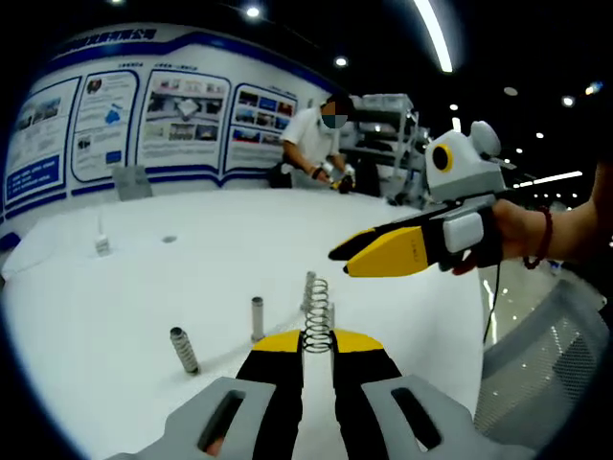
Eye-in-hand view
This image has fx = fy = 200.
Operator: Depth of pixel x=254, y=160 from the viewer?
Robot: 236.5 centimetres, roughly.
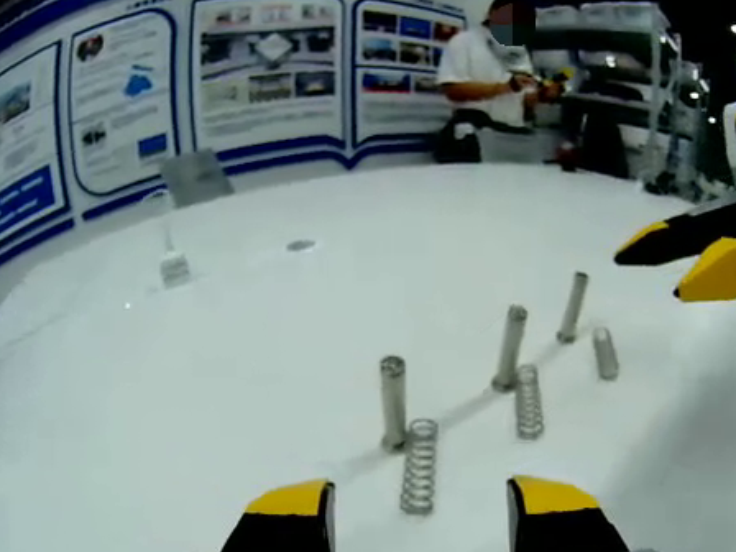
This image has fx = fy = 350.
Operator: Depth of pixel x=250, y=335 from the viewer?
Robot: 28.4 centimetres, roughly.
